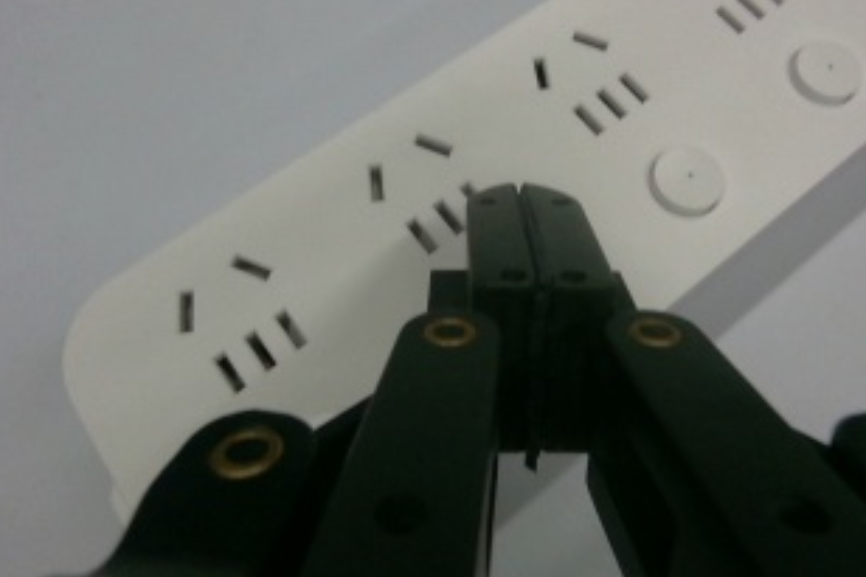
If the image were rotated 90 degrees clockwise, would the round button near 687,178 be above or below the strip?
below
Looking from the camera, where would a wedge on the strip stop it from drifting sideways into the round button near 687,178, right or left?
right
